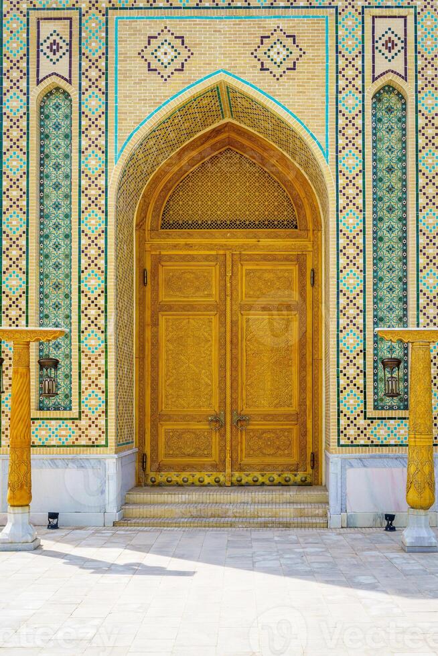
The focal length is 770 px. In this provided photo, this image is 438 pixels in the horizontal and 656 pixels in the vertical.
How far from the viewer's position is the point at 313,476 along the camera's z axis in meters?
6.58

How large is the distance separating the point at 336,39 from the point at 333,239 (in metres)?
1.57

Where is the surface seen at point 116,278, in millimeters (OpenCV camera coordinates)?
(-803, -385, 6023)

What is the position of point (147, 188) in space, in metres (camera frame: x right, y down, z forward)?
(-0.62, -1.22, 6.72)

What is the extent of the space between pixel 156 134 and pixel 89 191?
2.37ft

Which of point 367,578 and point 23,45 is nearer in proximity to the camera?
point 367,578

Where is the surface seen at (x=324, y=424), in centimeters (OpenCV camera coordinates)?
(89, 81, 652)

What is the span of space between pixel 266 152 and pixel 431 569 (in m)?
3.77

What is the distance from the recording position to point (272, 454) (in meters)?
6.64

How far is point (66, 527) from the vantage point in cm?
586

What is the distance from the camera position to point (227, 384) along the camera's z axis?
6648mm

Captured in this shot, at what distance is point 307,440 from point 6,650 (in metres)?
3.81

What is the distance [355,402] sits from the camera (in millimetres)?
5895

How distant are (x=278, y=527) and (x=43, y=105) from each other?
12.4 feet

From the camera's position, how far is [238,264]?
22.1 ft

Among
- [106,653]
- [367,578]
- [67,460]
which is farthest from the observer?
[67,460]

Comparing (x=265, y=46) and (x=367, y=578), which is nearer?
(x=367, y=578)

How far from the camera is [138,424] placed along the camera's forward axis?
262 inches

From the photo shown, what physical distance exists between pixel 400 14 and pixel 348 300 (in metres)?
2.28

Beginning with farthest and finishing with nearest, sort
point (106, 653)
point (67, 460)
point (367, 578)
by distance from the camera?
1. point (67, 460)
2. point (367, 578)
3. point (106, 653)

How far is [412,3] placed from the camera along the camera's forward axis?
6.03 metres

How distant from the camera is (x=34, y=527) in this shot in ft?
18.5

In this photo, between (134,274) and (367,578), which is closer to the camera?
(367,578)
